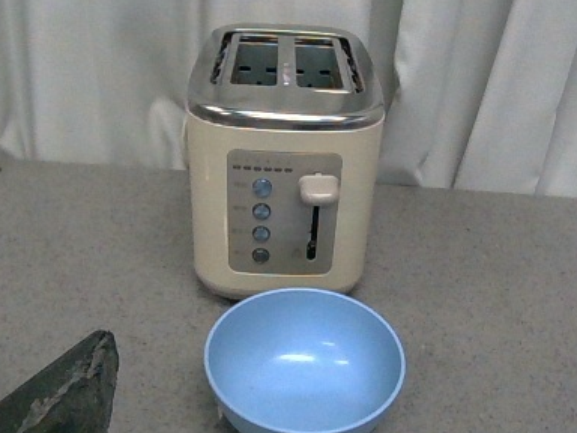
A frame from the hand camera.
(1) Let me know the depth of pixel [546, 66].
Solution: Around 0.632 m.
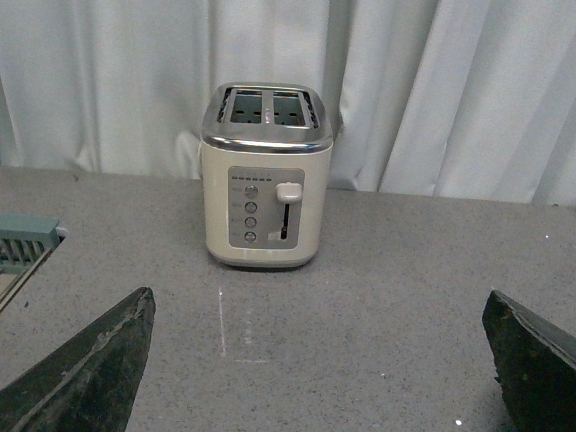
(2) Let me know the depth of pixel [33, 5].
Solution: Around 0.590 m.
